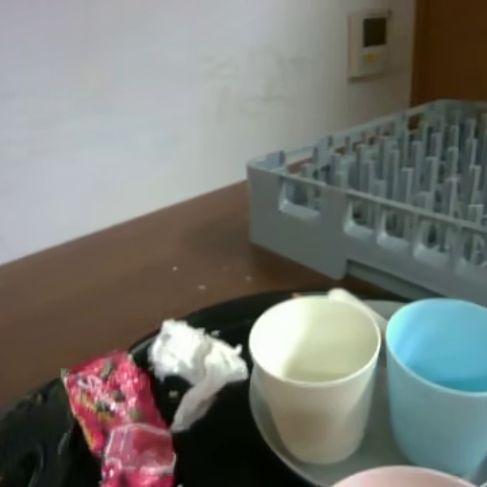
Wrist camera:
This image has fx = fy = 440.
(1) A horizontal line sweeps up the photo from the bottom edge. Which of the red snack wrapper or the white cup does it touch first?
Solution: The red snack wrapper
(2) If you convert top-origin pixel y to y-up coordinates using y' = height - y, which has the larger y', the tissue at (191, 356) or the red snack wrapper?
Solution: The tissue
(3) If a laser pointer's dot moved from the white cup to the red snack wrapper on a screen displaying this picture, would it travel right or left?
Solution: Left
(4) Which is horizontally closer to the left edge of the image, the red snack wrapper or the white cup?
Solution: The red snack wrapper
